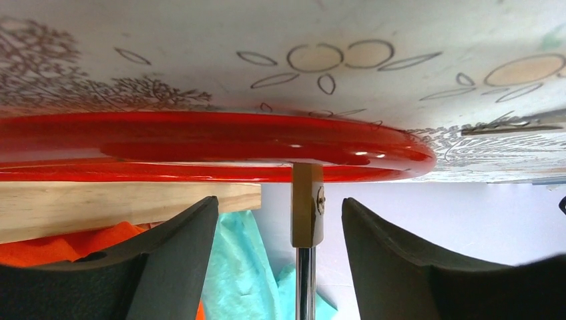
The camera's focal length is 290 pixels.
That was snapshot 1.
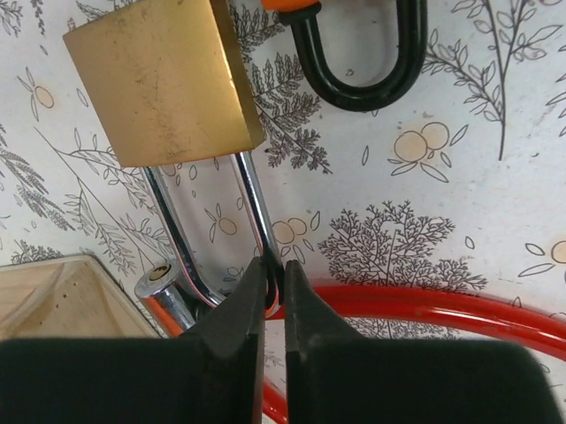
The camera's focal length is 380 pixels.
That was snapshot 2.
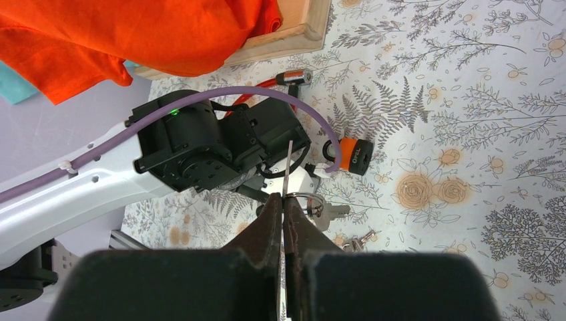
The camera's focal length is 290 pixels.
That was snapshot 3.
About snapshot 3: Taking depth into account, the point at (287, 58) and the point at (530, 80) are 0.342 meters apart.
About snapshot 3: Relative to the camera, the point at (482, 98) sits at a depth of 0.320 meters.
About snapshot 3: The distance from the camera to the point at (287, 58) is 0.508 meters.
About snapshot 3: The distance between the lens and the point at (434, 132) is 0.346 meters.
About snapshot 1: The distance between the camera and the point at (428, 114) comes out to 0.069 meters.
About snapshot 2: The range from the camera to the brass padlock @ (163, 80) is 0.106 meters.
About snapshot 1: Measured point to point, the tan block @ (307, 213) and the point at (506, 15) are 0.100 meters apart.
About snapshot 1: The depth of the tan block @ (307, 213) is 0.122 meters.
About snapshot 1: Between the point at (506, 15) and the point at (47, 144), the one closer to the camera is the point at (506, 15).
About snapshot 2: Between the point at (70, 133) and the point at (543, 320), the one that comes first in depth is the point at (543, 320).
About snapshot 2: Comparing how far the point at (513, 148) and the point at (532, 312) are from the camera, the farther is the point at (532, 312).
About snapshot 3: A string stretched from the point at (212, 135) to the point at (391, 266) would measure 0.228 meters.
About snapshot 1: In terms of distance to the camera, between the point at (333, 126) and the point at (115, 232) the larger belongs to the point at (115, 232).
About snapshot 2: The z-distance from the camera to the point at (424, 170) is 0.119 meters.
